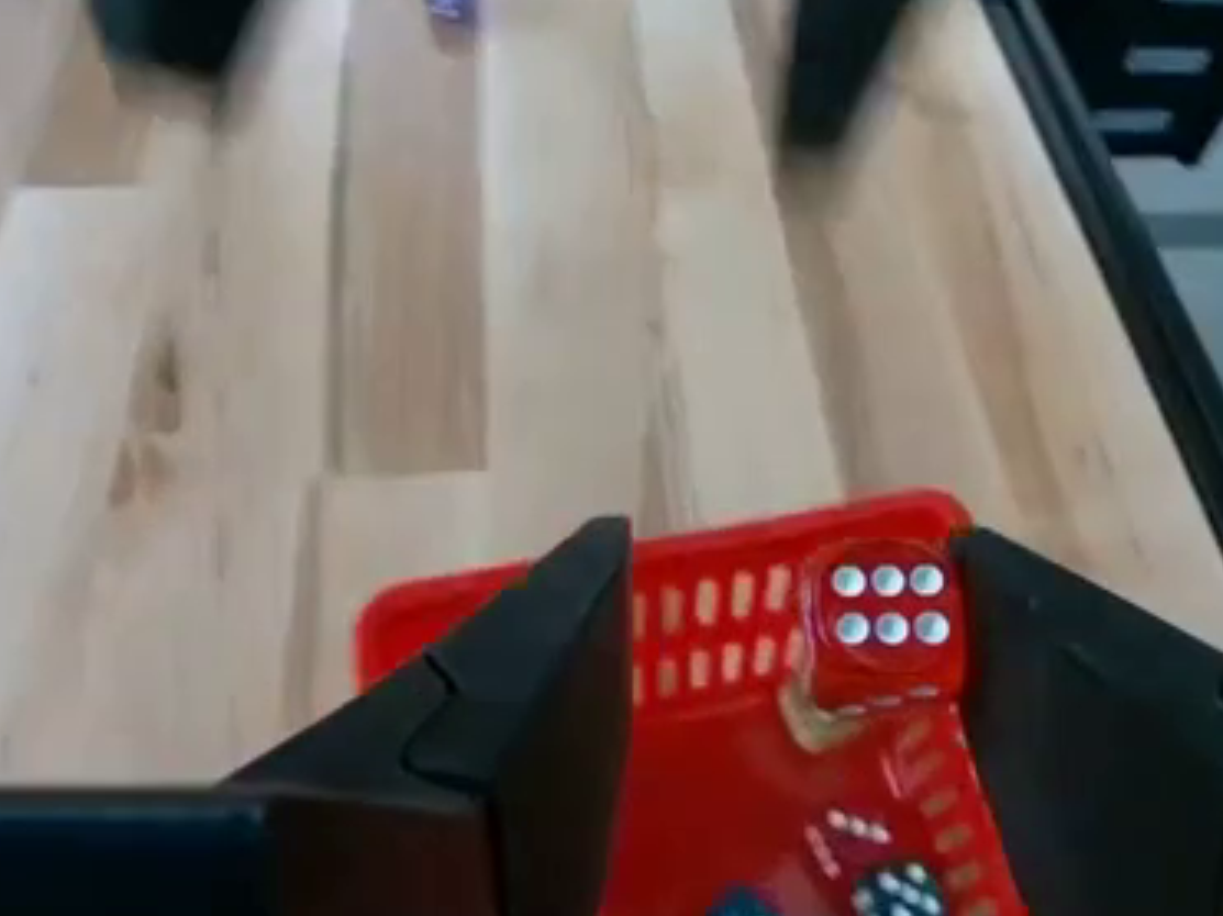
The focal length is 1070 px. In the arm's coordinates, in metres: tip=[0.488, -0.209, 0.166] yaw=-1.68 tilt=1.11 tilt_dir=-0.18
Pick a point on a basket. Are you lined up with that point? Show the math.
Basket: at (726, 789)
Where the gripper would land if lowered straight down: (791, 586)
Offset right in the picture ≈ 0.014 m (as if seen from straight overhead; perspective puts the point's pixel left of the landing spot)
Offset up in the picture ≈ 0.032 m (as if seen from straight overhead; perspective puts the point's pixel below the landing spot)
Picture right, in the arm's axes = (cos(yaw), sin(yaw)) = (cos(-1.68), sin(-1.68)) = (-0.109, -0.994)
Picture up, in the arm's axes = (-sin(yaw), cos(yaw)) = (0.994, -0.109)
Move = offset right × picture right + offset up × picture up = 0.014 × (-0.109, -0.994) + 0.032 × (0.994, -0.109) = (0.030, -0.017) m
New position = tip + move = (0.488, -0.209) + (0.030, -0.017) = (0.518, -0.226) m
Length of the move = √(0.030² + (-0.017)²) = 0.034 m
Lined up (within 0.02 m)? 0.034 ≥ 0.02, so no
